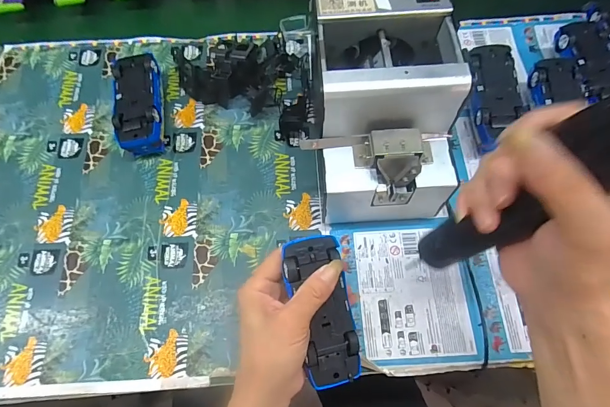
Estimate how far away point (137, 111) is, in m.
0.412
